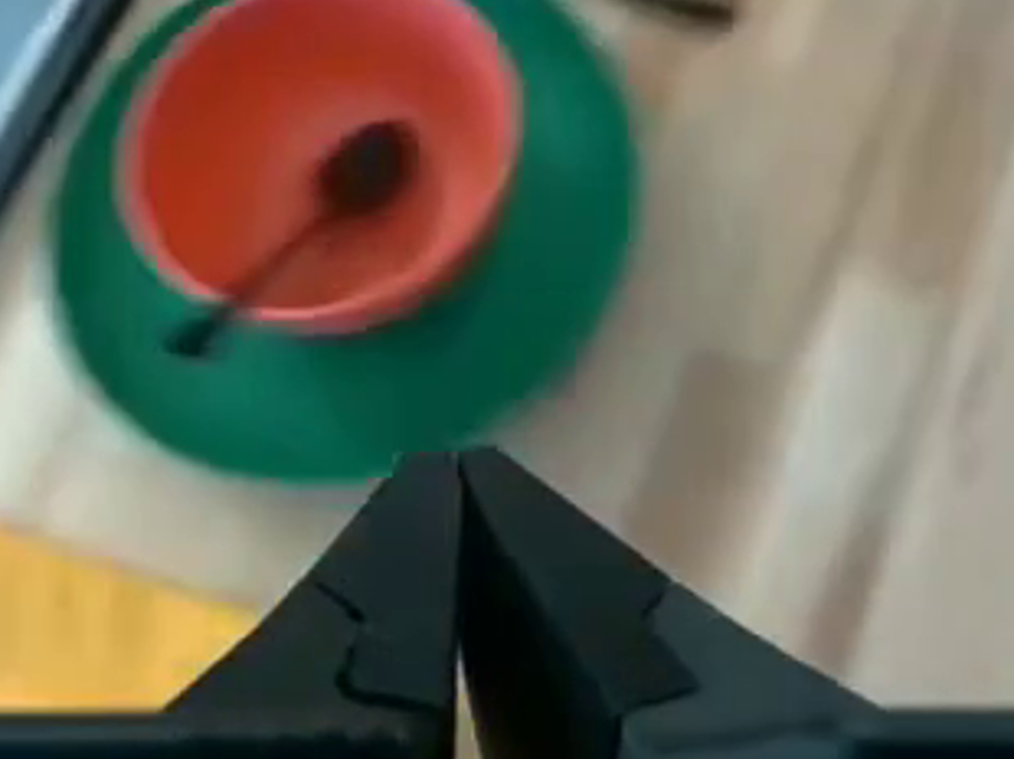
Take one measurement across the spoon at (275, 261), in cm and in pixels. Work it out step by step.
Actual span ≈ 13.1 cm
Edge pixels: (183, 354), (408, 130)
Span in the image = sqrt((408 - 183)^2 + (354 - 130)^2) = 317 px
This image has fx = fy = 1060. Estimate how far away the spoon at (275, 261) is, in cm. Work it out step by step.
Depth = focal length * actual span / span in the image = 1060 * 13.1 / 317 = 43.8 cm
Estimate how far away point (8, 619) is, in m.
0.413
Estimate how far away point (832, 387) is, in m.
0.379
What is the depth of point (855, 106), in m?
0.419
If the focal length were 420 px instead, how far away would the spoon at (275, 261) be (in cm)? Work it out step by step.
Depth = focal length * actual span / span in the image = 420 * 13.1 / 317 = 17.4 cm
